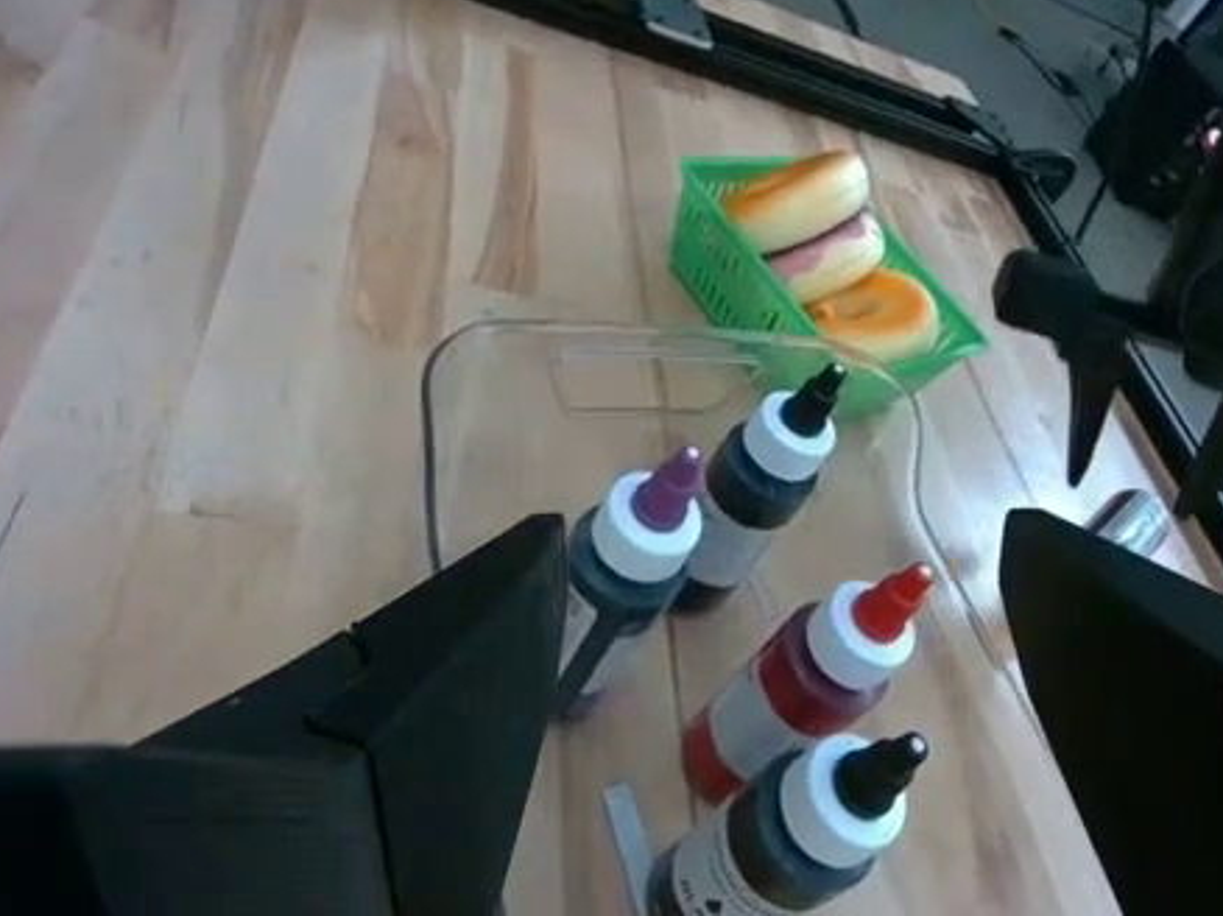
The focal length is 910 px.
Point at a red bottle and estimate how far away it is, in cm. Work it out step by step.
Pixel: (811, 682)
Edge pixels: (771, 640), (854, 720)
Size in pixels = √((854 - 771)² + (720 - 640)²) = 115 px
Actual size ≈ 3.2 cm
Distance = focal length · actual size / size in pixels = 910 · 3.2 / 115 = 25.3 cm
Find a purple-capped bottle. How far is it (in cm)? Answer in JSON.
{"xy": [635, 534], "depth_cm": 23.9}
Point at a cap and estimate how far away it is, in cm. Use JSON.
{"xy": [841, 836], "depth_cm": 21.1}
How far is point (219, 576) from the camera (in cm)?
28.6
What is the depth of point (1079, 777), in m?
0.089
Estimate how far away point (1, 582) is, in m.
0.259
